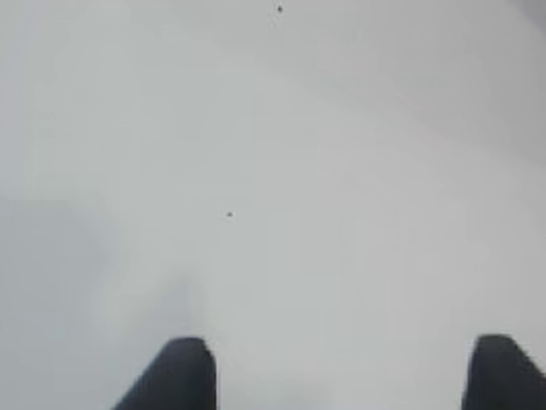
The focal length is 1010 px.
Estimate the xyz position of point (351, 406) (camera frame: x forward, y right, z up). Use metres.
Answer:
(0.358, 0.027, -0.070)

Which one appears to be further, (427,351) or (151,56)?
(151,56)

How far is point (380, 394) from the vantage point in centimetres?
35.8

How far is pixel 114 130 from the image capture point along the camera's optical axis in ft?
1.468

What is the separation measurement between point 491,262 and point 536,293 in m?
0.020

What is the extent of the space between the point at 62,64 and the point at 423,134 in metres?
0.175

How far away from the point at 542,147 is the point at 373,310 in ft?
0.319

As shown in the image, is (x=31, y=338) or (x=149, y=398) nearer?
(x=149, y=398)

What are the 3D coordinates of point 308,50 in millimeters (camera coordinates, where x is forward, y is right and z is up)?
(453, 16, 70)

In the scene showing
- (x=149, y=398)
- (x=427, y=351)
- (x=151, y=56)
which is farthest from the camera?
(x=151, y=56)

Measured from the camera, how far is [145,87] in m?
0.459

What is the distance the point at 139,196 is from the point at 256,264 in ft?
0.207

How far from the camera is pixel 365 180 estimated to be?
0.408 metres

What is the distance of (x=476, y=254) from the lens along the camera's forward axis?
0.380m

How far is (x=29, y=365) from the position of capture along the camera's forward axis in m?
0.391

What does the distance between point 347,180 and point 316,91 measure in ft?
0.164

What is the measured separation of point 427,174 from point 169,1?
16.4 centimetres

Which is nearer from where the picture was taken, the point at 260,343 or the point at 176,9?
the point at 260,343

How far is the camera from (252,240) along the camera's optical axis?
40.3 centimetres

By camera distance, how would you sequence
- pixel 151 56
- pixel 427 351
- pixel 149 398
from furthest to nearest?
pixel 151 56 → pixel 427 351 → pixel 149 398

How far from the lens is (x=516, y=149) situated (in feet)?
1.321

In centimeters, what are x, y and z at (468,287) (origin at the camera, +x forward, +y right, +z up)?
(37.4, 7.2, -3.0)

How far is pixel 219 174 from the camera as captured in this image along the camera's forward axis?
423 mm
